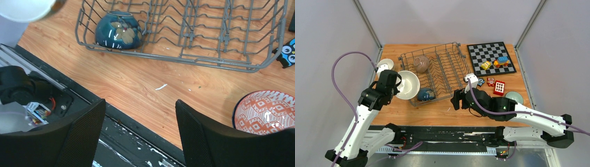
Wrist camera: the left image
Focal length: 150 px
Q: Which way is the blue bowl near [119, 29], left or right of the gripper jaws?
A: Aligning the TCP with the blue bowl near [119, 29] requires a shift to the left.
Q: Should the end effector go left or right so it's aligned with the red patterned bowl near [265, 112]?
A: Compared with the jaws, the red patterned bowl near [265, 112] is off to the right.
Q: I need the approach-axis distance from the fingertips to the red patterned bowl near [265, 112]. Measure in inches.
A: Depth-wise, along the approach, the red patterned bowl near [265, 112] lies in front of the fingers by 2.7 inches.
Q: How far in front of the end effector tip, along its axis, is the blue bowl near [119, 29] in inches?
A: The fingertips would come level with the blue bowl near [119, 29] after a forward move of 8.6 inches.
